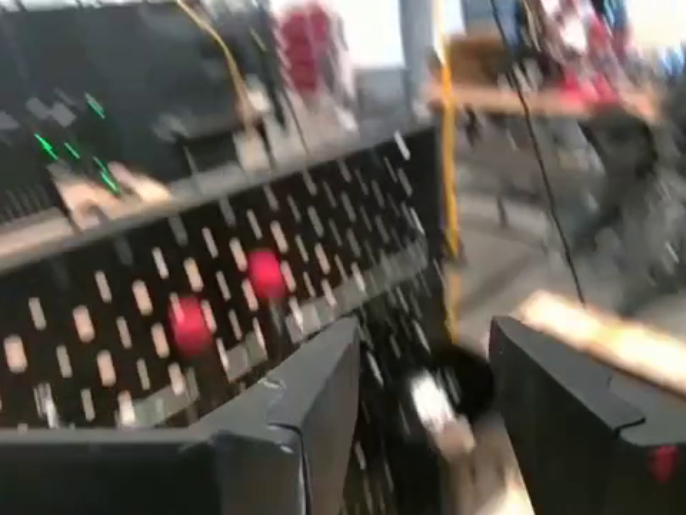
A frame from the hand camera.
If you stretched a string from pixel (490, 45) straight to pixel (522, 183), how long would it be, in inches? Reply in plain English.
In the real scene, pixel (490, 45) and pixel (522, 183) are separated by 29.4 in, point to point.
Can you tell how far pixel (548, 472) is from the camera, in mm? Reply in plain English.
The camera sees pixel (548, 472) at a depth of 75 mm.
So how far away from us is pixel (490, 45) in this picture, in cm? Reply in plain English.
The estimated depth of pixel (490, 45) from the camera is 212.5 cm.
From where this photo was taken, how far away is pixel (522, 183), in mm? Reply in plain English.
Pixel (522, 183) sits 2472 mm from the camera.
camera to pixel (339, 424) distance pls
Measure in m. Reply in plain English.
The estimated depth of pixel (339, 424) from the camera is 0.080 m.
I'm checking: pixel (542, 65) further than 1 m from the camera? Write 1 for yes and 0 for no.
1
